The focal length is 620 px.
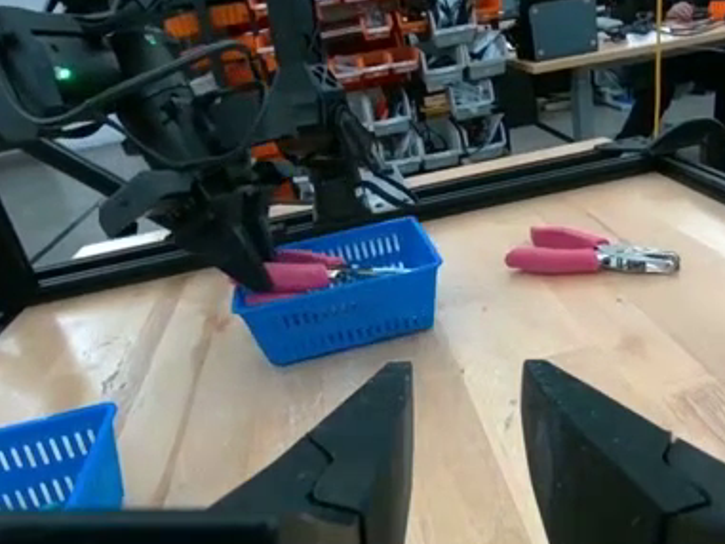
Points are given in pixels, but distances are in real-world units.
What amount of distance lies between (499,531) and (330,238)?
30.6 cm

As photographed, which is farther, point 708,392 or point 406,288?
point 406,288

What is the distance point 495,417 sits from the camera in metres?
0.358

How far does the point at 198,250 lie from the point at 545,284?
27.0 cm

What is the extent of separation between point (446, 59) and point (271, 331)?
74.32 inches

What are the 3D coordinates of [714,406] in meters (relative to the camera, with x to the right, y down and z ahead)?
(0.194, 0.074, 0.324)

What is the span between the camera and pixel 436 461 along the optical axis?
0.336 meters

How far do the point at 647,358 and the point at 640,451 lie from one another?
343 mm

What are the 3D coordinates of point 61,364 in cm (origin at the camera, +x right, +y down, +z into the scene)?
(-25.6, 7.9, 54.4)

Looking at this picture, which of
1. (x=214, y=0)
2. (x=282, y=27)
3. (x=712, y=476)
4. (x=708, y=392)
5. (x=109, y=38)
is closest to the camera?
(x=712, y=476)

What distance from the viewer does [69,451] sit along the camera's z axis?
353 millimetres

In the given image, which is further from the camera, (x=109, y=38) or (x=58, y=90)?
(x=109, y=38)

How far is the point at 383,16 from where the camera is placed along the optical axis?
205.0 cm

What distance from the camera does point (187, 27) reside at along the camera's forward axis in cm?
249.8

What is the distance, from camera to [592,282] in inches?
18.92

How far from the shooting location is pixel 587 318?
433 mm

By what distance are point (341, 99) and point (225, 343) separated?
0.274 meters

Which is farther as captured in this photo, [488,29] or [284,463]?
[488,29]

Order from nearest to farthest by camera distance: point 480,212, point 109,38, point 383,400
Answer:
point 383,400 < point 109,38 < point 480,212

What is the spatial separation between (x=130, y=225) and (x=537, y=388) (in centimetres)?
33.8

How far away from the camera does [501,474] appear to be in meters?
0.316

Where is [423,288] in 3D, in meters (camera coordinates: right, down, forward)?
(0.045, 0.012, 0.446)

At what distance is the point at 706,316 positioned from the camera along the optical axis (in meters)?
0.402
